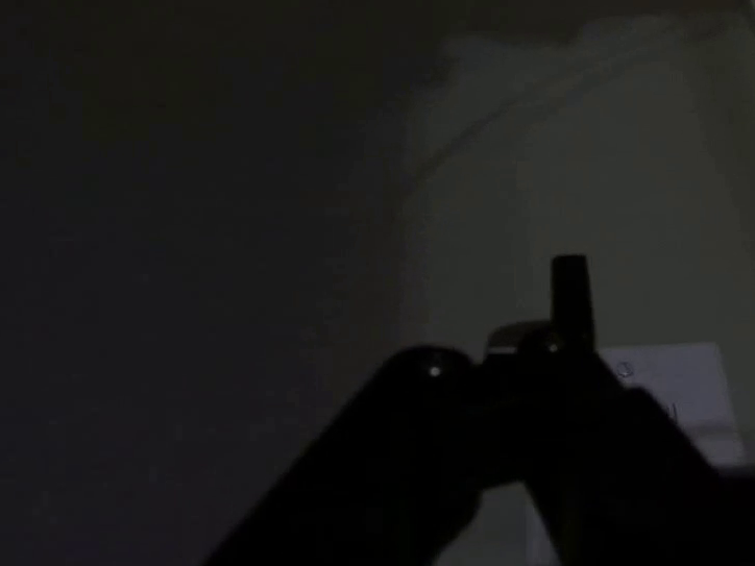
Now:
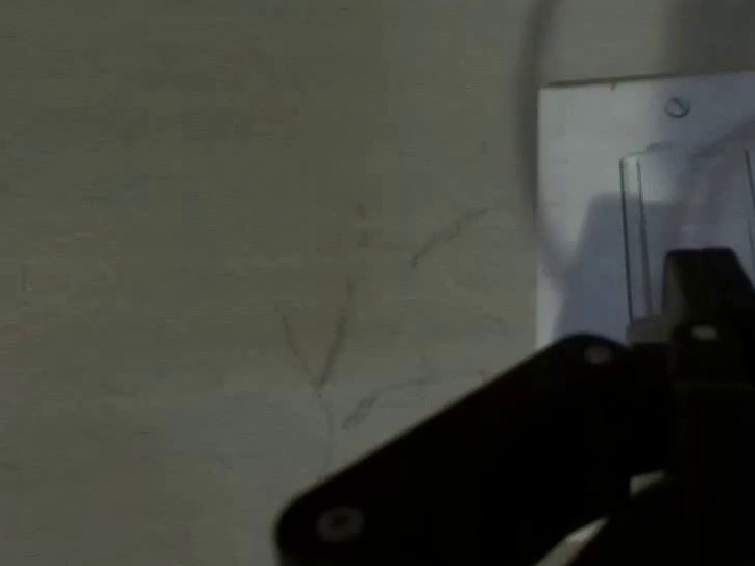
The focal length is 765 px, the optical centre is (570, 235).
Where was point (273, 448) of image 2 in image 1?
out of view
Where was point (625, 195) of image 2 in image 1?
hidden
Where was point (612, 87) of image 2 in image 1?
hidden
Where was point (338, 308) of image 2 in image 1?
hidden
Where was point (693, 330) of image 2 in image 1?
on the gripper
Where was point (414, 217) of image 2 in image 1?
hidden
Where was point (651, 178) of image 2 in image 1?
hidden
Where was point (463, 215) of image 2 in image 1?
hidden
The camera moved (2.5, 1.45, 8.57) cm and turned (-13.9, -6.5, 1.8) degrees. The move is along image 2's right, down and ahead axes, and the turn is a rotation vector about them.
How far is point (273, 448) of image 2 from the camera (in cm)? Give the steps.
Match in image 1: out of view, so can't triangulate
Depth by eye: about 17.9 cm
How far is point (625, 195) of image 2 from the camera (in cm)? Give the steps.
Match in image 1: hidden, so can't triangulate
Depth by eye: about 20.8 cm
